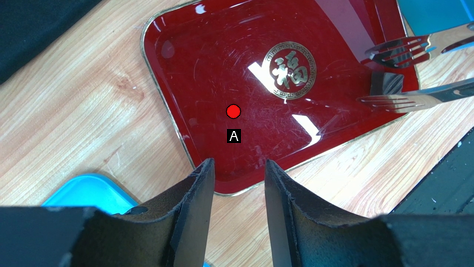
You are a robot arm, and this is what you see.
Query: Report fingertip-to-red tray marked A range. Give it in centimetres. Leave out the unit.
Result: 9.0
